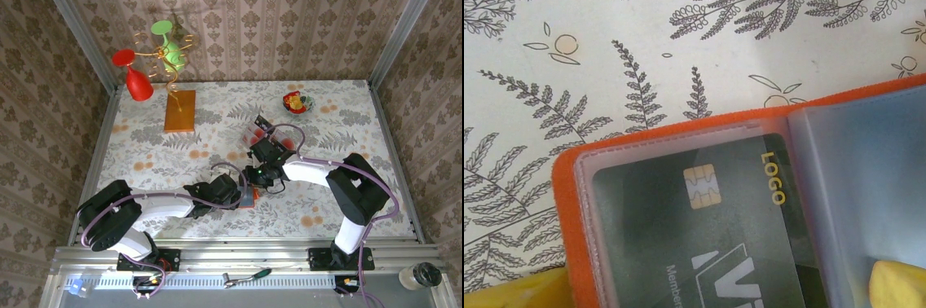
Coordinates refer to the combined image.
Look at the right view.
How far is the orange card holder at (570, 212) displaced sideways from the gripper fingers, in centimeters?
4.0 centimeters left, approximately.

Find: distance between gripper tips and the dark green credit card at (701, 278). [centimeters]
Close to 1.4 centimeters.

